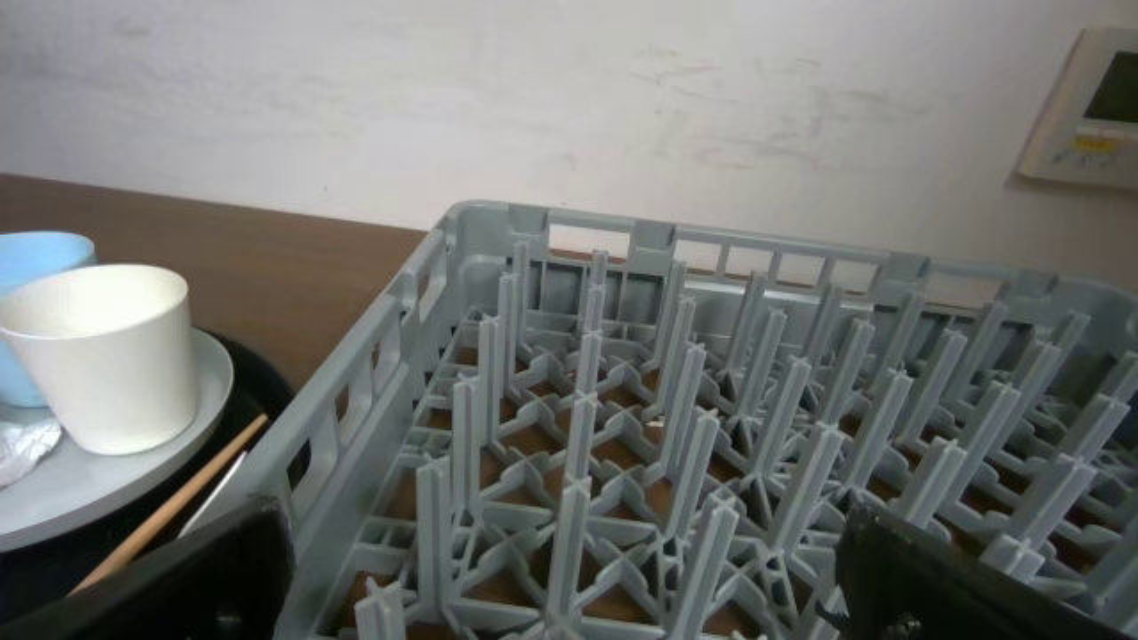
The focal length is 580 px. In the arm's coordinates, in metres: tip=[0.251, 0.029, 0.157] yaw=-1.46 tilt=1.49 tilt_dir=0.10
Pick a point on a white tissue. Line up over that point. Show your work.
White tissue: pixel (29, 441)
Spot straight below the gripper: below the image
Offset right in the image ≈ -0.282 m
Offset up in the image ≈ 0.174 m
Image right, in the arm's axes = (cos(yaw), sin(yaw)) = (cos(-1.46), sin(-1.46)) = (0.111, -0.994)
Image up, in the arm's axes = (-sin(yaw), cos(yaw)) = (0.994, 0.111)
Move = offset right × image right + offset up × image up = -0.282 × (0.111, -0.994) + 0.174 × (0.994, 0.111) = (0.142, 0.300) m
New position = tip + move = (0.251, 0.029) + (0.142, 0.300) = (0.393, 0.329) m
Length of the move = √(0.142² + 0.300²) = 0.332 m
Lined up before moving (within 0.02 m)? 0.332 ≥ 0.02, so no
